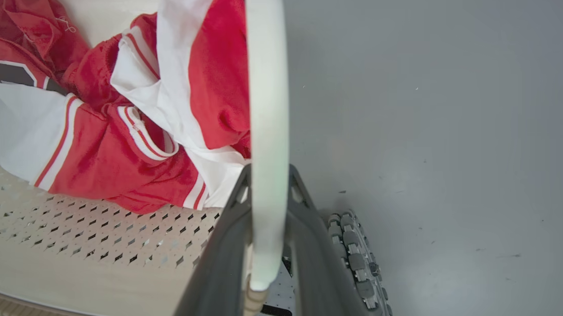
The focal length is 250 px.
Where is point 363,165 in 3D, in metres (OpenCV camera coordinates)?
(0.139, 0.012, 0.438)

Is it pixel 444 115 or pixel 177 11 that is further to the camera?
pixel 444 115

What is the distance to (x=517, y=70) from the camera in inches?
14.48

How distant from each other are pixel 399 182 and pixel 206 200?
1.141 feet

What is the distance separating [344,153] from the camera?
17.19 inches

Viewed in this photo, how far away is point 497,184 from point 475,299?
0.812 feet

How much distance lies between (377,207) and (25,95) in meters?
0.494

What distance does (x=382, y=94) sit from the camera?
0.400 metres

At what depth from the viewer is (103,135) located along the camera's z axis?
0.630 feet

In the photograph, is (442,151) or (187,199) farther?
(442,151)

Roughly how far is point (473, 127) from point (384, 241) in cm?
24.3

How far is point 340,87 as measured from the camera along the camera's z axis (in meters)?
0.406

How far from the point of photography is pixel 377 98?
40.2cm

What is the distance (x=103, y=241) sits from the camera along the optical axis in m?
0.191

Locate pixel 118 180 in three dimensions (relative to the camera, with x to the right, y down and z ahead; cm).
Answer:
(-13.4, 1.8, 19.7)

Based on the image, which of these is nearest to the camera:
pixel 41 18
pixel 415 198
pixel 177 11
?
pixel 177 11

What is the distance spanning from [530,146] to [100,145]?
565 millimetres

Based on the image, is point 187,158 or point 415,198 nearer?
point 187,158

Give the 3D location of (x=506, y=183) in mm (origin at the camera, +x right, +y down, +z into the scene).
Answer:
(363, 41, 416)

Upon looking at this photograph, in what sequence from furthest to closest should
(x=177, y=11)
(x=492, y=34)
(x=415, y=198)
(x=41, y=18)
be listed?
(x=415, y=198) → (x=492, y=34) → (x=41, y=18) → (x=177, y=11)

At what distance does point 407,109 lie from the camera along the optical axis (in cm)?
40.1

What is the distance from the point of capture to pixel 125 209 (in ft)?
0.720

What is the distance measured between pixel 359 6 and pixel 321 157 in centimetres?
23.8
